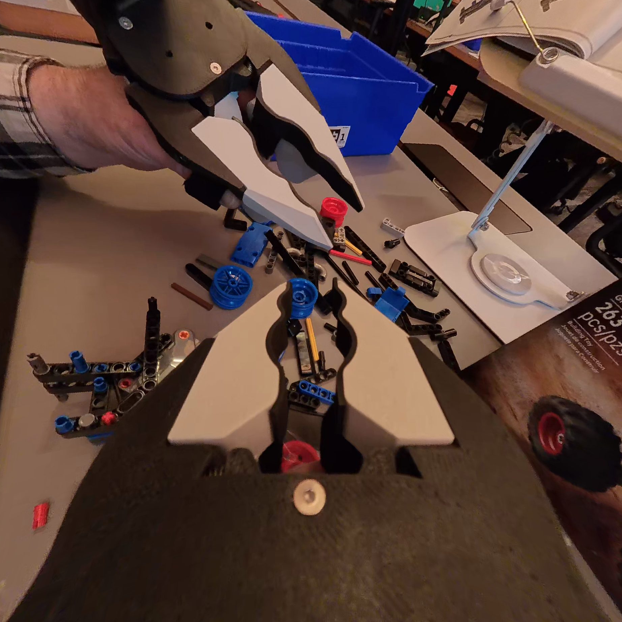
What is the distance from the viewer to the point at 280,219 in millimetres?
168

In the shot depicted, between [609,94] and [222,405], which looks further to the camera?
[609,94]

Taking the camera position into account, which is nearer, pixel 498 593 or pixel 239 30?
pixel 498 593

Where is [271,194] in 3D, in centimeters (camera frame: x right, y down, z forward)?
(-2.4, -6.9, 16.0)

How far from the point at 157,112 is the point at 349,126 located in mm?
314

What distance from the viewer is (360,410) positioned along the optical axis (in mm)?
70

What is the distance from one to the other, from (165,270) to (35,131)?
12.3 cm

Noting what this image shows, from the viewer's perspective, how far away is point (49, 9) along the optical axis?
41.3cm

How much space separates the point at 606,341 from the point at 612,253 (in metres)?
1.31

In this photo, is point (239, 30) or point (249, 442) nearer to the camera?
point (249, 442)

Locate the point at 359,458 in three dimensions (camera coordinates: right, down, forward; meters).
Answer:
(0.030, 0.094, 0.173)

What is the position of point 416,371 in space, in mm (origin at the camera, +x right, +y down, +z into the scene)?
(32, 18, 81)

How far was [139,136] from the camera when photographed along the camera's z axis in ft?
0.55

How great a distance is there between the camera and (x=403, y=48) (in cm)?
251.6

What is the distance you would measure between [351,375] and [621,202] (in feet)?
12.30

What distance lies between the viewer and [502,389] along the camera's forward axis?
0.677ft

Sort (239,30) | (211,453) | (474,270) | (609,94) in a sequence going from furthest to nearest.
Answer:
(474,270) > (609,94) > (239,30) > (211,453)

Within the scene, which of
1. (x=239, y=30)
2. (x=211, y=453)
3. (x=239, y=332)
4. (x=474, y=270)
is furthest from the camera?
(x=474, y=270)

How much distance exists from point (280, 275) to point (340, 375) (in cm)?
19.4

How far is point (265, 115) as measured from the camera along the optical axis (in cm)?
16.8

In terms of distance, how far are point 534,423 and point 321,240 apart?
195 mm

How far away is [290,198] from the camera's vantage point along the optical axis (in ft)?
0.54

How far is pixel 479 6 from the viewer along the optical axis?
0.26 meters
